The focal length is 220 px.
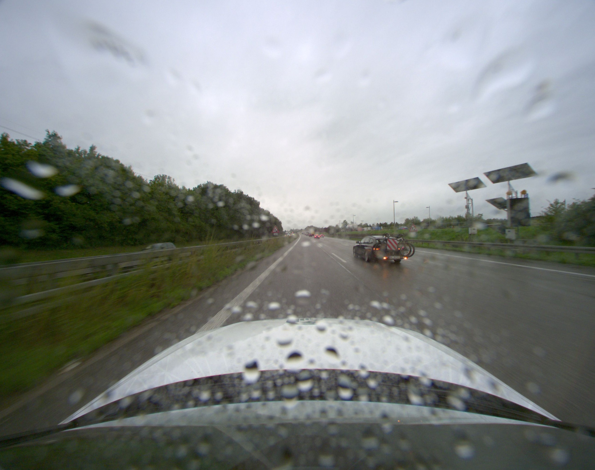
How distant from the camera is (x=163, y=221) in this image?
45983mm

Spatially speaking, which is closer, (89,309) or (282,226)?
(89,309)

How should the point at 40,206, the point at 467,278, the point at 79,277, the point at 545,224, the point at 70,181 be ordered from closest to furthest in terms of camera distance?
1. the point at 79,277
2. the point at 467,278
3. the point at 545,224
4. the point at 40,206
5. the point at 70,181

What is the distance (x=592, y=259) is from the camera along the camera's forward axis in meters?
10.6

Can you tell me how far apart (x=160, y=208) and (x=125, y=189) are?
13056 mm

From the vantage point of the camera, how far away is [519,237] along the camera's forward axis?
16.4 m

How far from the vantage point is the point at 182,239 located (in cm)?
4600

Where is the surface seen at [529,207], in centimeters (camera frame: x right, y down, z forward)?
(1646, -184, 1605)

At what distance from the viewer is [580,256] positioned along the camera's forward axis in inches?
436

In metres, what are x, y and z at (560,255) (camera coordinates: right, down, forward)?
(14.17, 1.20, 12.18)

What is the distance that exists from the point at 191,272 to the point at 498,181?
22981 millimetres

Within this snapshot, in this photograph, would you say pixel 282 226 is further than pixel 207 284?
Yes

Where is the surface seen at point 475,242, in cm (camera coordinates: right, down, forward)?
(1363, 70, 1749)

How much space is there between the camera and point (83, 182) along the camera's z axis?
28010 mm

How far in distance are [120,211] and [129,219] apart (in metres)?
1.79

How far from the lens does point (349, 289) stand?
6044 millimetres

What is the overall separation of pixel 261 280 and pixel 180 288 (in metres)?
2.45

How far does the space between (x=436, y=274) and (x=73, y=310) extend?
31.1 feet

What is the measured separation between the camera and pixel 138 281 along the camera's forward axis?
15.4 feet

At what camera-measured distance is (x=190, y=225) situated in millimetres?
53101

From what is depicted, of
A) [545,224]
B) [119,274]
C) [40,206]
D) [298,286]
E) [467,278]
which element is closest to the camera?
[119,274]

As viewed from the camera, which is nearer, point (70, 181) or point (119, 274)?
point (119, 274)

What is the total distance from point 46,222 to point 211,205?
46593 mm
